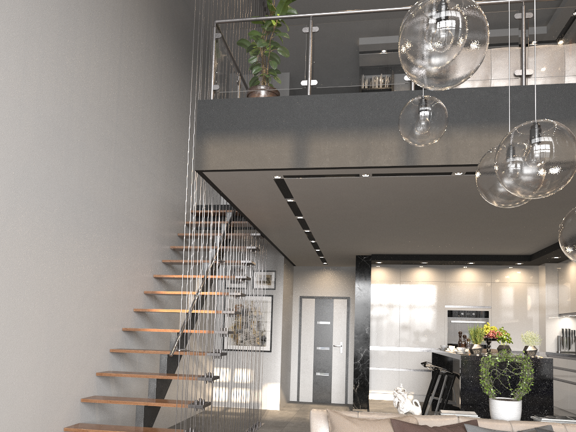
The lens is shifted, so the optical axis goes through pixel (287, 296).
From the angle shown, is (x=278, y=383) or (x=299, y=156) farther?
(x=278, y=383)

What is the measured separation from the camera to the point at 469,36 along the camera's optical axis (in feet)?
4.05

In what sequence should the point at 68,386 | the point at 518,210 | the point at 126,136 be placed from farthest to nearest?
the point at 126,136, the point at 518,210, the point at 68,386

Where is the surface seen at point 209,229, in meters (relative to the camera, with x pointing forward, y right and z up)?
(7.54, -1.20, 1.02)

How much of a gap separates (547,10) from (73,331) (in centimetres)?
472

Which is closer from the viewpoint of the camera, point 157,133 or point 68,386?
point 68,386

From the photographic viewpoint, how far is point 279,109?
3.99 metres

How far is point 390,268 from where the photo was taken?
27.7ft

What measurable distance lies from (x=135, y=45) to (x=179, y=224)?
7.47 feet

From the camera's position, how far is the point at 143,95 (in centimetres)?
573

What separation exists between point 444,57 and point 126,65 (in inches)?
196

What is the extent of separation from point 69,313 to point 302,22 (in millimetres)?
5615

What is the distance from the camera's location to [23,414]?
3.80 meters

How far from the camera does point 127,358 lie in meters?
5.47

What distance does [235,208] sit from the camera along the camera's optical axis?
17.4 ft

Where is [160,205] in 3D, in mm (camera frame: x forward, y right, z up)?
(6241, -1622, 1155)

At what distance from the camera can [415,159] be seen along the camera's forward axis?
12.4 feet

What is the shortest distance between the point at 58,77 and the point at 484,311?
271 inches

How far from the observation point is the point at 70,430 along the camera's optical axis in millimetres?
4301

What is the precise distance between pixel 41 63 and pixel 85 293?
1.96 metres

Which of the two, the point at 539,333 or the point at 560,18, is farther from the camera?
the point at 539,333

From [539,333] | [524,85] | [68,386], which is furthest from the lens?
[539,333]

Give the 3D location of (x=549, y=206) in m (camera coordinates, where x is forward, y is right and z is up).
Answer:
(4.83, 2.57, 0.88)
